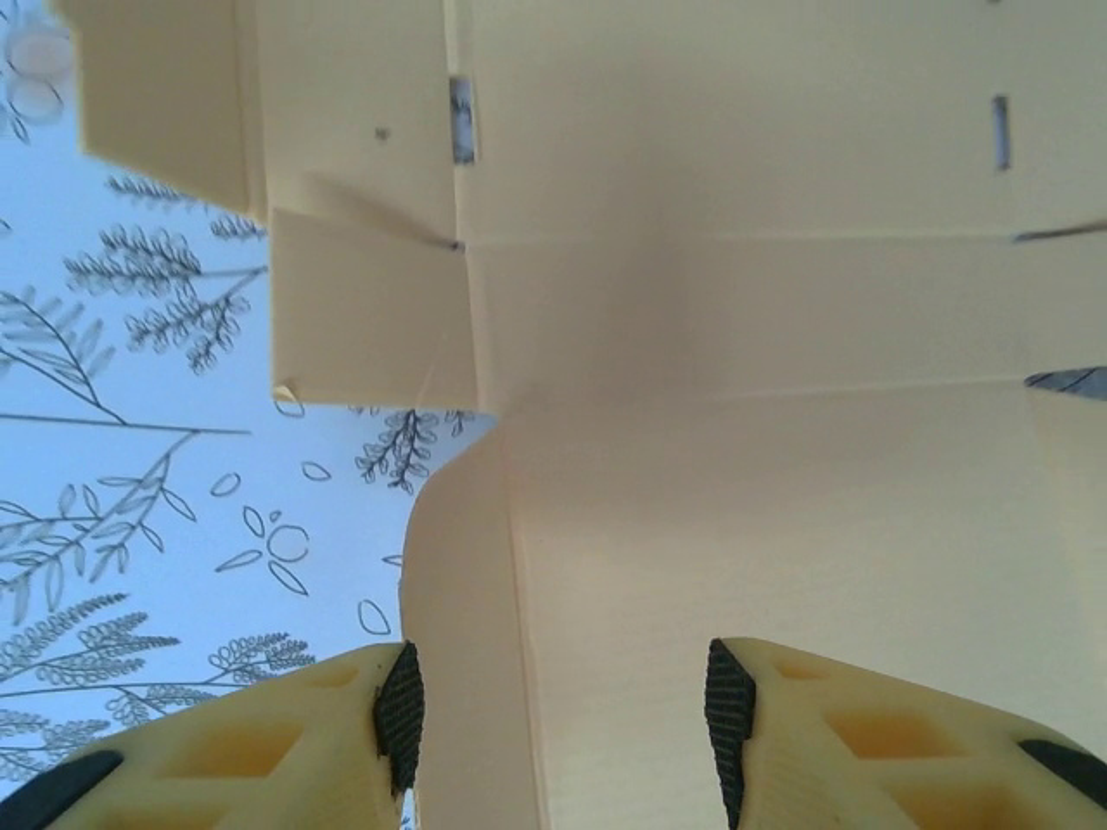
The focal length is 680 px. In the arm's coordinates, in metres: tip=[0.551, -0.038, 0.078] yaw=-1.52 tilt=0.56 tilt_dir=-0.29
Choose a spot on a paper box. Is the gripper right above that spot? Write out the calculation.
Paper box: at (735, 294)
Where the gripper would land: (510, 598)
Offset right in the image ≈ 0.057 m
Offset up in the image ≈ 0.070 m
Image right, in the arm's axes = (cos(yaw), sin(yaw)) = (cos(-1.52), sin(-1.52)) = (0.051, -0.999)
Image up, in the arm's axes = (-sin(yaw), cos(yaw)) = (0.999, 0.051)
Move = offset right × image right + offset up × image up = 0.057 × (0.051, -0.999) + 0.070 × (0.999, 0.051) = (0.073, -0.053) m
New position = tip + move = (0.551, -0.038) + (0.073, -0.053) = (0.624, -0.091) m
Length of the move = √(0.073² + (-0.053)²) = 0.090 m
Lined up (within 0.02 m)? 0.090 ≥ 0.02, so no
